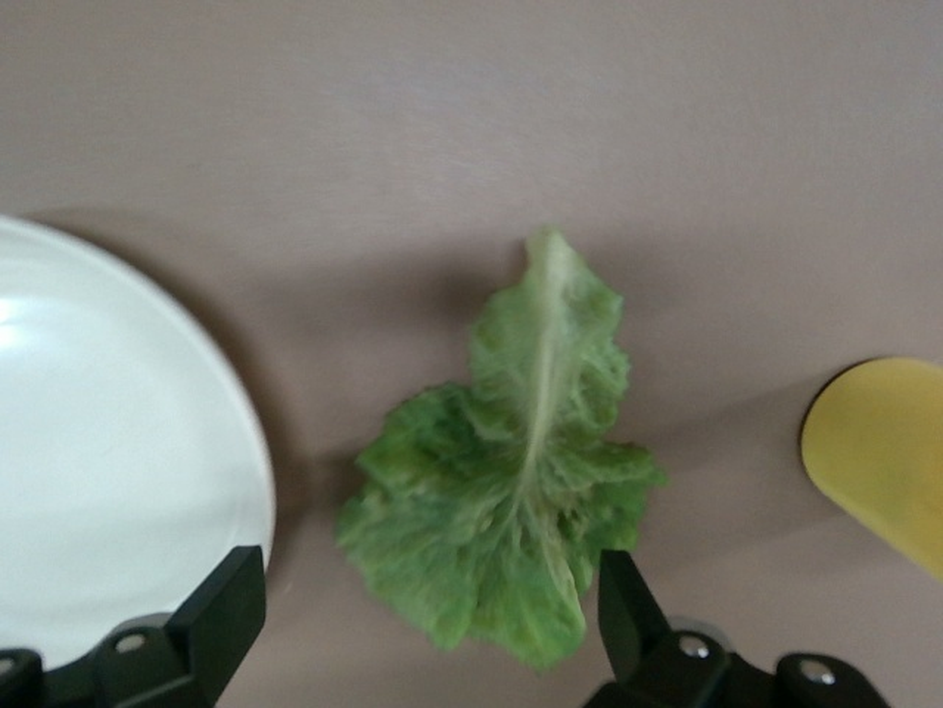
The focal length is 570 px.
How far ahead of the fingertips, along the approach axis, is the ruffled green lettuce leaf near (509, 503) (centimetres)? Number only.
5.4
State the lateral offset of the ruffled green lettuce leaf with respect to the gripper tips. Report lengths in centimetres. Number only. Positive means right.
+2.4
